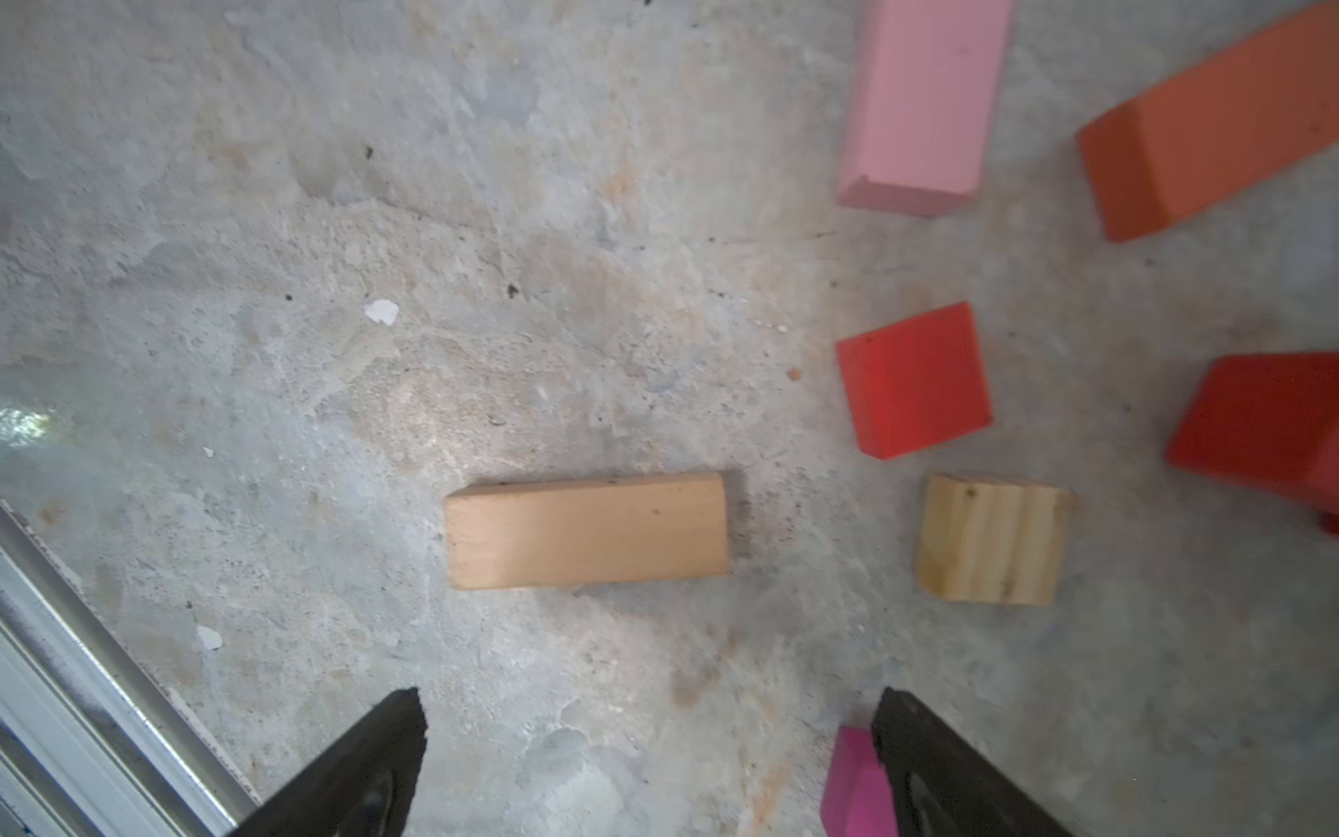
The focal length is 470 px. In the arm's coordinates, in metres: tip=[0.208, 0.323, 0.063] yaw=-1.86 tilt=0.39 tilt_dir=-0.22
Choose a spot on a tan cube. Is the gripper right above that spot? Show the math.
Tan cube: at (997, 524)
Going straight down, the gripper lands at: (644, 614)
Gap right in the image: about 0.092 m
Gap up in the image: about 0.031 m
Image right, in the arm's axes = (cos(yaw), sin(yaw)) = (cos(-1.86), sin(-1.86)) = (-0.285, -0.958)
Image up, in the arm's axes = (-sin(yaw), cos(yaw)) = (0.958, -0.285)
Move = gap right * image right + gap up * image up = 0.092 * (-0.285, -0.958) + 0.031 * (0.958, -0.285) = (0.003, -0.097) m
Goal = tip + move = (0.208, 0.323) + (0.003, -0.097) = (0.211, 0.226) m
Distance to move = sqrt(0.003^2 + (-0.097)^2) = 0.097 m
Lined up (within 0.02 m)? 0.097 >= 0.02, so no
